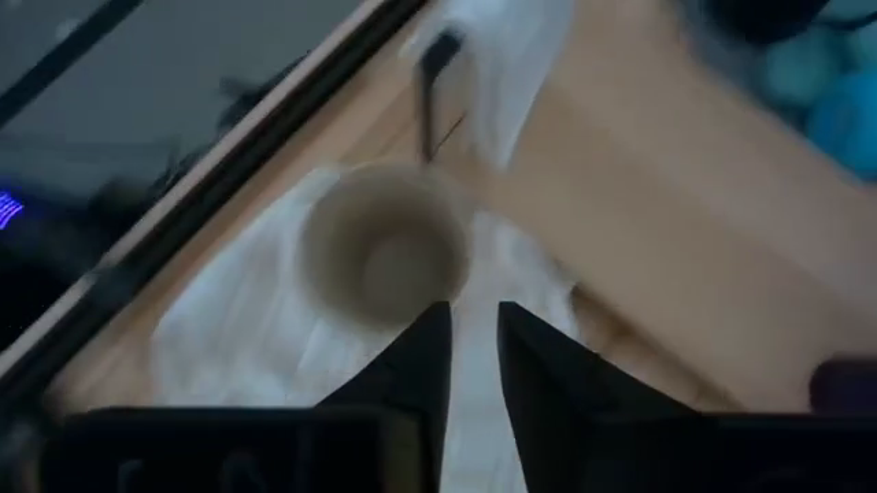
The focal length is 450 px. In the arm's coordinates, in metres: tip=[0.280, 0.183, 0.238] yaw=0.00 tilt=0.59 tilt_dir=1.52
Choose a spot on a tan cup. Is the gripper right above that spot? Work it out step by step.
Tan cup: pixel (384, 259)
Spot straight below the gripper: (448, 347)
Error right in the picture ~ -0.049 m
Error up in the picture ~ 0.068 m
Picture right, in the arm's axes = (cos(yaw), sin(yaw)) = (cos(0.00), sin(0.00)) = (1.000, 0.000)
Picture up, in the arm's axes = (-sin(yaw), cos(yaw)) = (0.000, 1.000)
Move = error right * picture right + error up * picture up = -0.049 * (1.000, 0.000) + 0.068 * (0.000, 1.000) = (-0.049, 0.068) m
Goal = tip + move = (0.280, 0.183) + (-0.049, 0.068) = (0.231, 0.251) m
Distance to move = sqrt((-0.049)**2 + 0.068**2) = 0.084 m
Lined up (within 0.02 m)? 0.084 >= 0.02, so no
